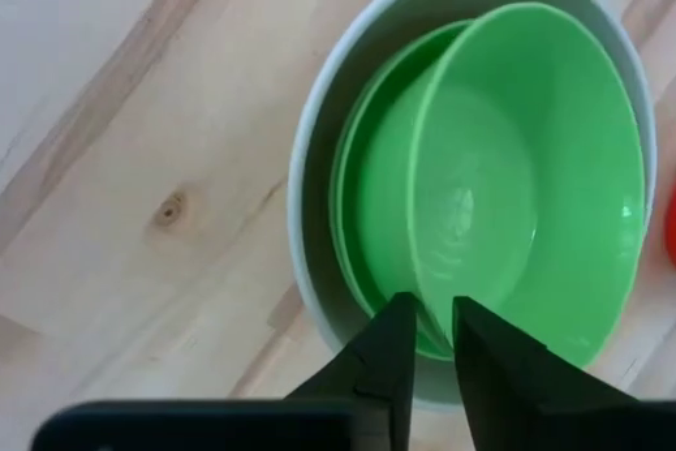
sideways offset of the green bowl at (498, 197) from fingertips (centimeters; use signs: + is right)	2.9
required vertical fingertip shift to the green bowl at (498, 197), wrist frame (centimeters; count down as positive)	-1.5
